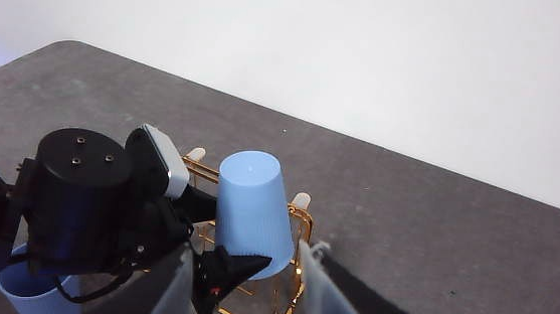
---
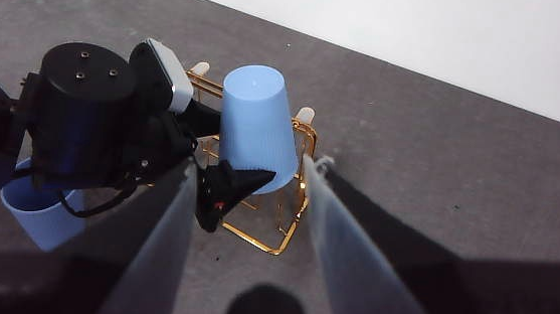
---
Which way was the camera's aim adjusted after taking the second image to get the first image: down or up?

Up

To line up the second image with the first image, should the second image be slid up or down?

Down

